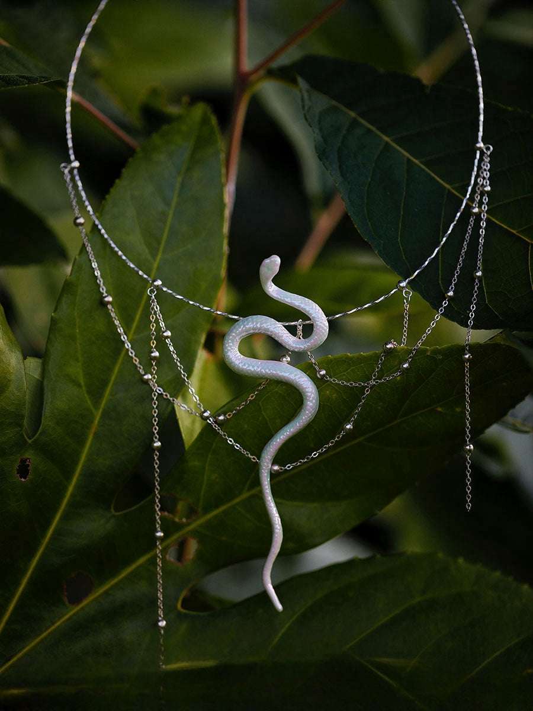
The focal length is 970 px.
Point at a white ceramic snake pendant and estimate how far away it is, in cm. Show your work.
Pixel: (277, 374)
Opposite edges: (274, 604), (277, 257)
Span in pixels = sqrt((277 - 274)**2 + (604 - 257)**2) = 347 px
Physical span ~ 10.3 cm
Depth = focal length * physical span / span in pixels = 970 * 10.3 / 347 = 28.8 cm
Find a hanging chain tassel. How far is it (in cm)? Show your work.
Pixel: (156, 468)
Opposite edges: (153, 284), (162, 665)
Span in pixels = sqrt((162 - 153)**2 + (665 - 284)**2) = 381 px
Physical span ~ 11.5 cm
Depth = focal length * physical span / span in pixels = 970 * 11.5 / 381 = 29.3 cm
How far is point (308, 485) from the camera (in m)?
0.295
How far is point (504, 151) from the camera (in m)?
0.297
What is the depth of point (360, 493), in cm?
29.7
